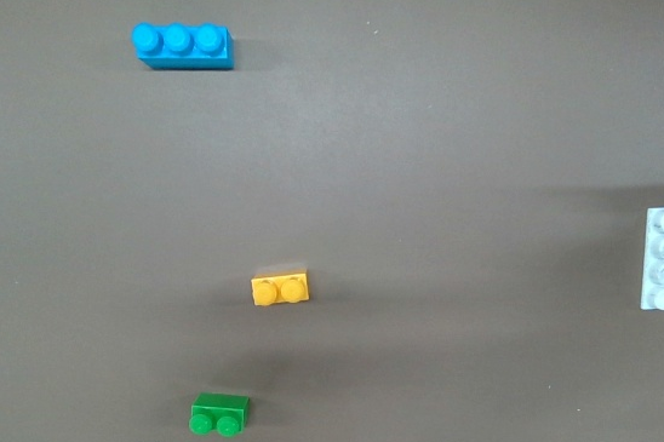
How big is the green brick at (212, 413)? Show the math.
Actual size ≈ 6.5 cm
Edges: (191, 412), (247, 417)
Apparent size = √((247 - 191)² + (417 - 412)²) = 56 px
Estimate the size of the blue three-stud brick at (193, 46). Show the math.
Actual size ≈ 9.8 cm
Edges: (135, 46), (233, 46)
Apparent size = 233 - 135 = 98 px
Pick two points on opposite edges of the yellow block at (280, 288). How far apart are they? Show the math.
Actual size ≈ 6.3 cm
Edges: (252, 292), (307, 285)
Apparent size = √((307 - 252)² + (292 - 285)²) = 55 px
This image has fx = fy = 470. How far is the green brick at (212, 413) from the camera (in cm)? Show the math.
Depth = focal length × actual size / apparent size = 470 × 6.5 / 56 = 54.6 cm
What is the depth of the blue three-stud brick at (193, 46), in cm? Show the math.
Depth = focal length × actual size / apparent size = 470 × 9.8 / 98 = 47.0 cm
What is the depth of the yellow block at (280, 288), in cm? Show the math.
Depth = focal length × actual size / apparent size = 470 × 6.3 / 55 = 53.8 cm
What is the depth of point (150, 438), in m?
0.60
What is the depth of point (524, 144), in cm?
55.1
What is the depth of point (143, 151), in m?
0.54
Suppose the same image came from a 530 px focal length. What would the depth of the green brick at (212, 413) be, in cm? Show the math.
Depth = focal length × actual size / apparent size = 530 × 6.5 / 56 = 61.5 cm
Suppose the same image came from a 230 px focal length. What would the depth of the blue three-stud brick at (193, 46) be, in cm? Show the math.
Depth = focal length × actual size / apparent size = 230 × 9.8 / 98 = 23.0 cm
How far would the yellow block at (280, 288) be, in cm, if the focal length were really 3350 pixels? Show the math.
Depth = focal length × actual size / apparent size = 3350 × 6.3 / 55 = 383.7 cm
